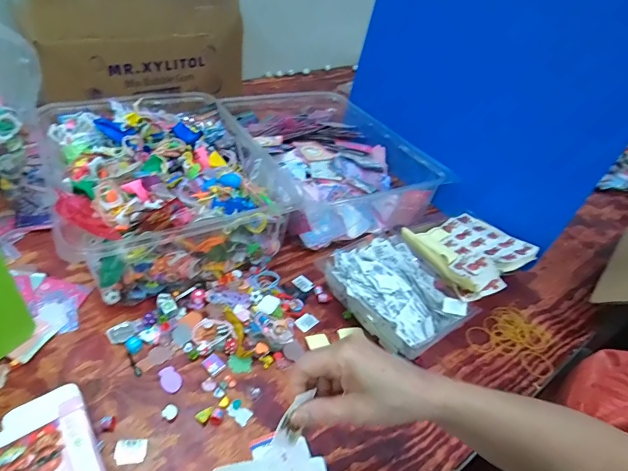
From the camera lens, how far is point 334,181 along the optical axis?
799 mm

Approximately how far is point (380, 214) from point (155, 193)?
1.466ft

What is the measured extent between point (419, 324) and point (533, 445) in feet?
0.768

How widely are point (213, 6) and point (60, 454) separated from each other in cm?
95.9

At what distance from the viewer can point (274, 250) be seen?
64.9 cm

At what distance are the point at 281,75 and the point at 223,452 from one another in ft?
4.518

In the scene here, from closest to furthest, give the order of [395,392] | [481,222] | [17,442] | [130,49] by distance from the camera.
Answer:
[395,392], [17,442], [481,222], [130,49]

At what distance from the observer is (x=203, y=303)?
0.577m

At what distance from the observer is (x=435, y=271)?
0.636 meters

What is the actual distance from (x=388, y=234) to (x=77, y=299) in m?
0.532

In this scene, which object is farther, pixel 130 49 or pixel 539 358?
pixel 130 49

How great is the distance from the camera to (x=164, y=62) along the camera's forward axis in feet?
2.988

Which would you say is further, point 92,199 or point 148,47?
point 148,47

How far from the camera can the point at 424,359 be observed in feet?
1.897

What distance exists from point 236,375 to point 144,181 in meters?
0.297

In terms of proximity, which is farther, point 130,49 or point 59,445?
point 130,49

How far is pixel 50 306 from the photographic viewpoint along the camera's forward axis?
20.92 inches

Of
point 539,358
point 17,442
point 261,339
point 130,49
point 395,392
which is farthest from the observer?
point 130,49

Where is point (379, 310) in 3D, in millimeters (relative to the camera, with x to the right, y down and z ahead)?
(89, 104, 545)

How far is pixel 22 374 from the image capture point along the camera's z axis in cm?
45.6

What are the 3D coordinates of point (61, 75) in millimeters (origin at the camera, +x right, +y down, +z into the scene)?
(-537, -339, 789)

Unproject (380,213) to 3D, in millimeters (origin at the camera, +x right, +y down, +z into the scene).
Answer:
(133, -45, 799)

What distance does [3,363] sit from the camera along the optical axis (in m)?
0.457
